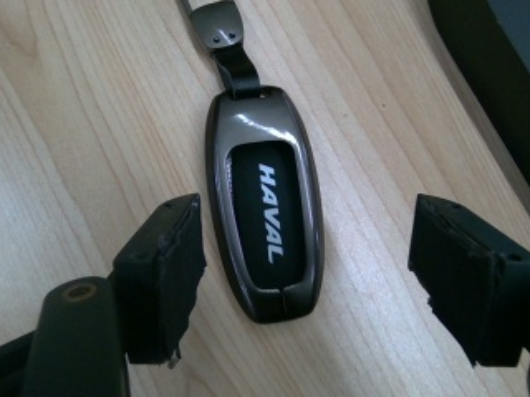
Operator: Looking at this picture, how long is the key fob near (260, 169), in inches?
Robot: 3.3 in
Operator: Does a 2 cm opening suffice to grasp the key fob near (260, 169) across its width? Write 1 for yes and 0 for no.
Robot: 0
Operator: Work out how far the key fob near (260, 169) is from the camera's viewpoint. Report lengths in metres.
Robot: 0.134 m
